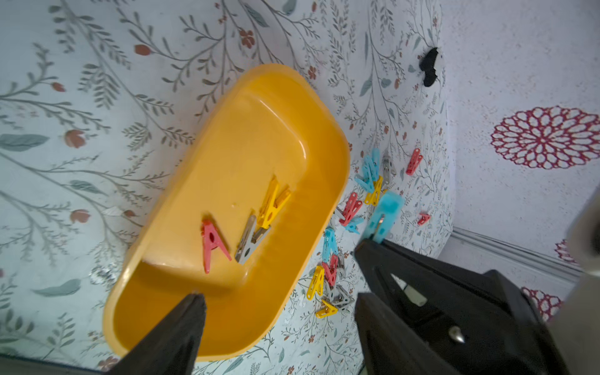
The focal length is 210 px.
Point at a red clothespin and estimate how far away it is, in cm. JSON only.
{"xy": [417, 157], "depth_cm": 47.6}
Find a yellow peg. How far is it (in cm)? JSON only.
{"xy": [315, 287], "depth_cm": 35.8}
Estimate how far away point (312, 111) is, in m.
0.211
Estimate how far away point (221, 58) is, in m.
0.195
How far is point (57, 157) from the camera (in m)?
0.146
